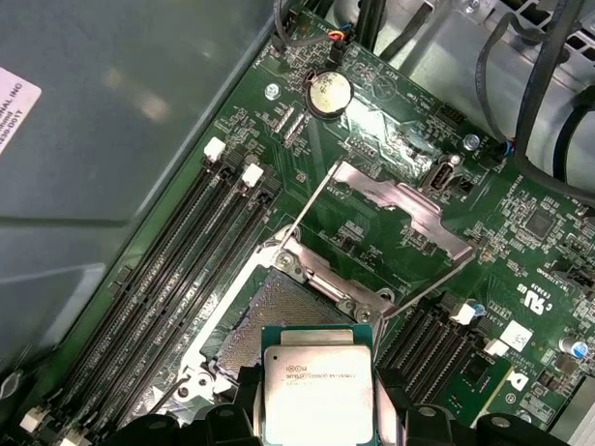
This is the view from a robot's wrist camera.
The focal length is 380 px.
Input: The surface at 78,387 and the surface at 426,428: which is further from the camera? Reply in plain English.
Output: Seen from the camera, of the surface at 78,387 and the surface at 426,428 the further one is the surface at 78,387.
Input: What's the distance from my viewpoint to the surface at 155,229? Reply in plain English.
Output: Along the camera's viewing axis, the surface at 155,229 is 7.3 inches out.
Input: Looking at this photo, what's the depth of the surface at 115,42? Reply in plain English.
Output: The distance between the lens and the surface at 115,42 is 3.9 inches.
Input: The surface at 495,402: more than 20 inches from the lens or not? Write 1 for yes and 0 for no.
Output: 0
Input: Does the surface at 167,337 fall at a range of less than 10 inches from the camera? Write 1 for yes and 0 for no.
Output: 1
